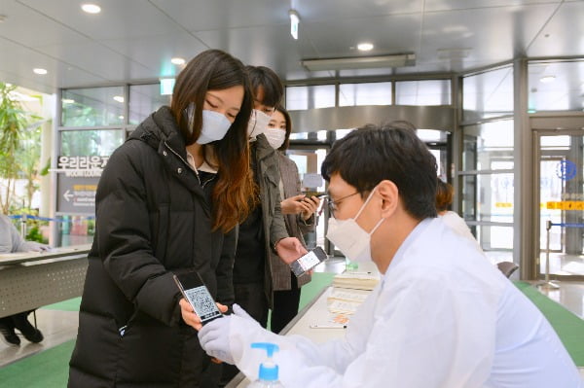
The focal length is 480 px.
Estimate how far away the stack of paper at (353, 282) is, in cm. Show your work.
Opposite edges: (333, 278), (378, 282)
Real size across the line of sight ≈ 24.0 cm
Size in pixels = sqrt((378 - 333)^2 + (282 - 278)^2) = 45 px
Depth = focal length * real size / size in pixels = 480 * 24.0 / 45 = 256.0 cm
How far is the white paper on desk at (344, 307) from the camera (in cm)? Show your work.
Opposite edges: (328, 306), (357, 308)
Real size across the line of sight ≈ 13.6 cm
Size in pixels = sqrt((357 - 328)^2 + (308 - 306)^2) = 29 px
Depth = focal length * real size / size in pixels = 480 * 13.6 / 29 = 225.1 cm
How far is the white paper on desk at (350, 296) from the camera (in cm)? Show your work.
Opposite edges: (327, 294), (367, 296)
Real size across the line of sight ≈ 20.6 cm
Size in pixels = sqrt((367 - 327)^2 + (296 - 294)^2) = 40 px
Depth = focal length * real size / size in pixels = 480 * 20.6 / 40 = 247.2 cm
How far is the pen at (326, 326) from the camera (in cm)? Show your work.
Opposite edges: (310, 326), (346, 326)
Real size across the line of sight ≈ 14.4 cm
Size in pixels = 346 - 310 = 36 px
Depth = focal length * real size / size in pixels = 480 * 14.4 / 36 = 192.0 cm
